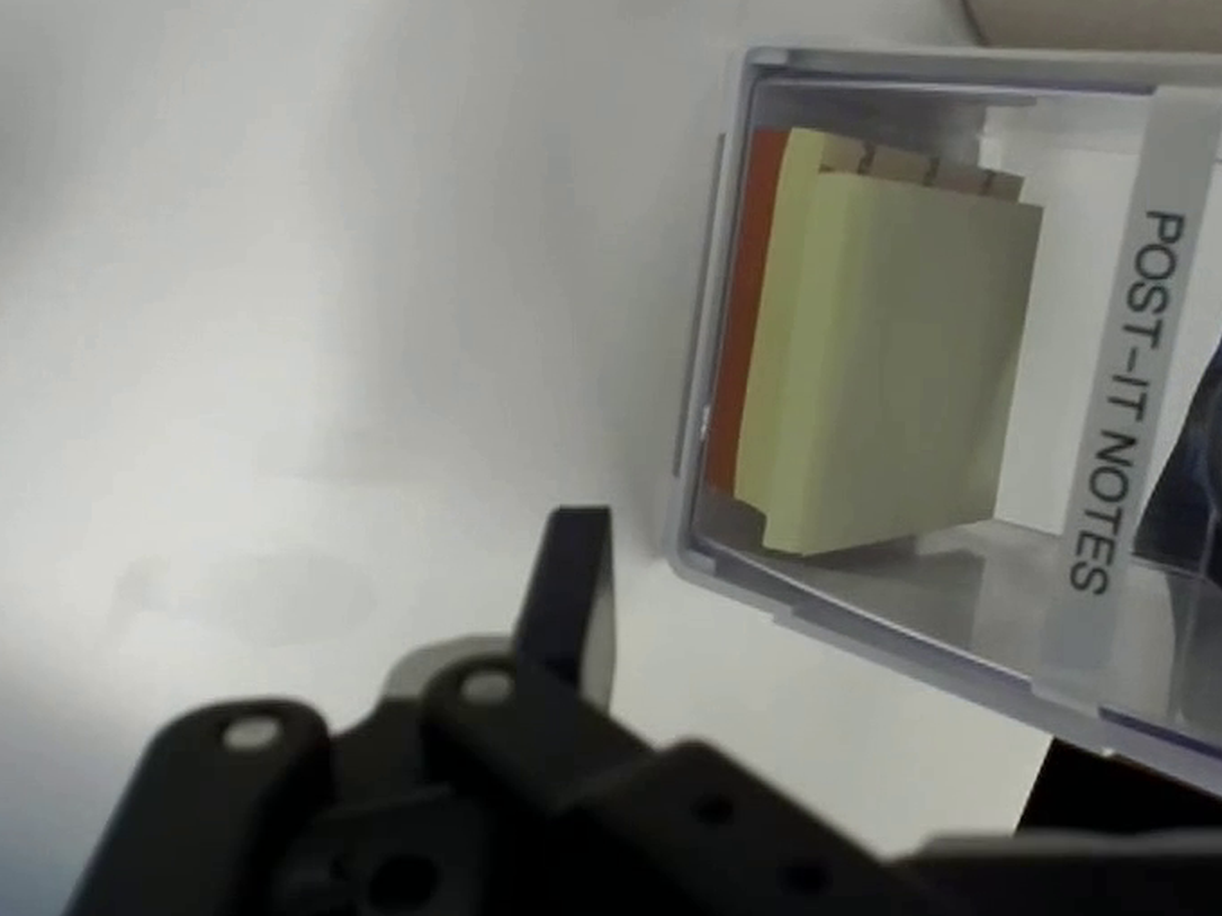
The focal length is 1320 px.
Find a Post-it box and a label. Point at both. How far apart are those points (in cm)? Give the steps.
Post-it box: pixel (1138, 297), depth ≈ 21.0 cm
Label: pixel (1186, 108), depth ≈ 20.6 cm
Gap across the image ≈ 3.0 cm
Depth gap = 21.0 - 20.6 = 0.4 cm
Total distance = √(gap across the image² + depth gap²) = √(3.0² + 0.4²) = 3.0 cm
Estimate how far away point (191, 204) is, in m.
0.193
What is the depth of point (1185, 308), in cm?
20.8
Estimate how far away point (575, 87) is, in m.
0.244
